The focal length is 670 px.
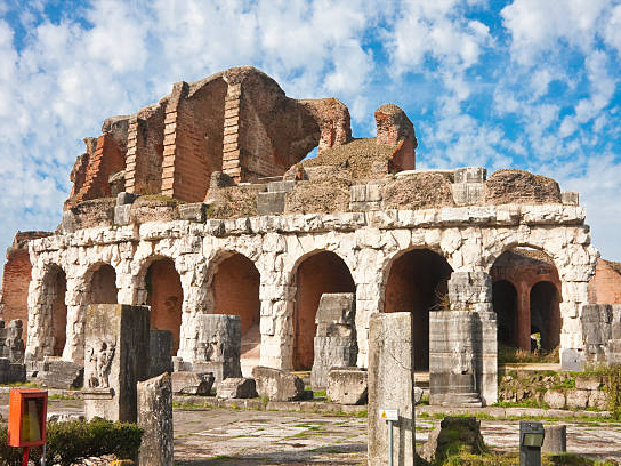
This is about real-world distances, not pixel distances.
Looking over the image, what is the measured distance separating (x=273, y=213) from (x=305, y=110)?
8954 mm

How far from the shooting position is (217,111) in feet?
78.8

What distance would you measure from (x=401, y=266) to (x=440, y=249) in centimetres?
357

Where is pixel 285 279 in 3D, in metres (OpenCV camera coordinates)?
(-0.64, 1.20, 17.38)

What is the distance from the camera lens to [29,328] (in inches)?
859

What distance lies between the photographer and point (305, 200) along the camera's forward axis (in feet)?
58.3

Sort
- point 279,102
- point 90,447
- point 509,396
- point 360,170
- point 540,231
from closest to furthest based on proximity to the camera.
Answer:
1. point 90,447
2. point 509,396
3. point 540,231
4. point 360,170
5. point 279,102

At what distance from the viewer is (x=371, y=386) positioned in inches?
228

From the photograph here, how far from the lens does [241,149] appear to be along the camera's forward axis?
22.3m

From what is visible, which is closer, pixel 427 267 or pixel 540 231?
pixel 540 231

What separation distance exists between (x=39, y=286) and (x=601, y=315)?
1717 centimetres

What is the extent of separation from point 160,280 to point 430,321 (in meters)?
11.0

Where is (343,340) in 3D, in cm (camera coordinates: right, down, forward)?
(66, 219, 1358)

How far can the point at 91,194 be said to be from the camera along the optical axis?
80.9 feet

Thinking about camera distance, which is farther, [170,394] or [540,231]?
[540,231]

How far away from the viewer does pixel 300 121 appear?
2602 cm

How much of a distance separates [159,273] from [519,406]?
12.7 metres

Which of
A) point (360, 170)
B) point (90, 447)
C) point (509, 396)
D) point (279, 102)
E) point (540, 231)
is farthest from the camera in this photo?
point (279, 102)

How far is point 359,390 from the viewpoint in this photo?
11.4 m

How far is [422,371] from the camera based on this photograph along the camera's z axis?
17.9m

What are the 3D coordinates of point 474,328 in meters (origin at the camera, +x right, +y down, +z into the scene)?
(2.92, 1.70, 11.89)

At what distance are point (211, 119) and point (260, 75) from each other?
7.73 ft

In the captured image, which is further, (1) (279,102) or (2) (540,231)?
(1) (279,102)
